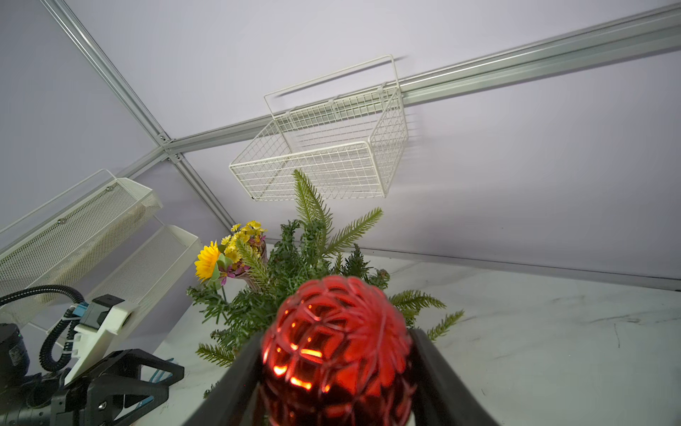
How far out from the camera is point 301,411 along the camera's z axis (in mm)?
65

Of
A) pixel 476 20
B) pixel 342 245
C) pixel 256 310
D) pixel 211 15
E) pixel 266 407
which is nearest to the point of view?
pixel 266 407

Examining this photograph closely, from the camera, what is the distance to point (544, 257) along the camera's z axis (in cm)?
48.4

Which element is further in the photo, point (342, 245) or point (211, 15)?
point (211, 15)

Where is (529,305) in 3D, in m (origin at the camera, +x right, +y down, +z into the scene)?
(0.360, 0.168, 0.444)

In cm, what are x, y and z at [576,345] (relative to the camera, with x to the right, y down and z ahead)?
(38.5, 20.6, 38.2)

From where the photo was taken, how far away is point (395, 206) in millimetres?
556

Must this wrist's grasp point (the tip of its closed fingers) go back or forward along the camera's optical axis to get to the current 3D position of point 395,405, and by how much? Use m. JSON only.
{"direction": "back", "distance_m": 0.027}

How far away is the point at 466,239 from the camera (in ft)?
1.76

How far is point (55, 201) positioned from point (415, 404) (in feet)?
2.78

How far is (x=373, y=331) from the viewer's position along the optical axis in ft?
0.24

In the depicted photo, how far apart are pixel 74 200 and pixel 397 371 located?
84.0cm

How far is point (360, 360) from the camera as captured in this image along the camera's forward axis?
68mm

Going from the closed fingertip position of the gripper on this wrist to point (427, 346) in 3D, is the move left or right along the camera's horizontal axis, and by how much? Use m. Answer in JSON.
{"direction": "right", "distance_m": 0.028}

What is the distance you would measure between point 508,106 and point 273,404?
420 millimetres

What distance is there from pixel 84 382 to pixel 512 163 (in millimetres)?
649

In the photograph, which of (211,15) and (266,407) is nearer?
(266,407)

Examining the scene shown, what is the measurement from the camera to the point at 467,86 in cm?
32.3

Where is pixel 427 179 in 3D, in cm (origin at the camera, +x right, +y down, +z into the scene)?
(18.1, -5.4, 47.6)

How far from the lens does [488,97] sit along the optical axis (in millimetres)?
338

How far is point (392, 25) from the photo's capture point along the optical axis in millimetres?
328

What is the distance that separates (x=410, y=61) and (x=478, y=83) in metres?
0.10

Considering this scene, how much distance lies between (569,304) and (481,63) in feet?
1.38

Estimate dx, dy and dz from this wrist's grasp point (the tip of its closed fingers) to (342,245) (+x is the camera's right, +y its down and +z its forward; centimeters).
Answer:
(0.6, -1.2, 17.4)

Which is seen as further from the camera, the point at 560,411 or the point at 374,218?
the point at 560,411

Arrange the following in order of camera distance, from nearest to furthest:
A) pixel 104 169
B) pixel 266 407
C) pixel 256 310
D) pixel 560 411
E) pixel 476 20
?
1. pixel 266 407
2. pixel 256 310
3. pixel 476 20
4. pixel 560 411
5. pixel 104 169

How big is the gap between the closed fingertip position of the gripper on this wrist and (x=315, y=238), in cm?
13.2
